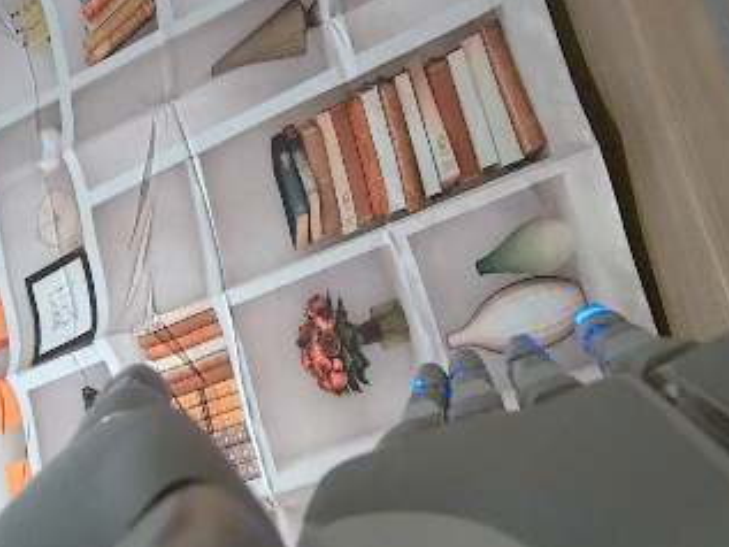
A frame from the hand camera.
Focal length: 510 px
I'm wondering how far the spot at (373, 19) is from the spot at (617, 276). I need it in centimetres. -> about 32 cm
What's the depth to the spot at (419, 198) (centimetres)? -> about 49 cm
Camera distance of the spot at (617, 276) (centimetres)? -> about 45 cm
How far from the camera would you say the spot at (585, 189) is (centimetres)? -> about 45 cm
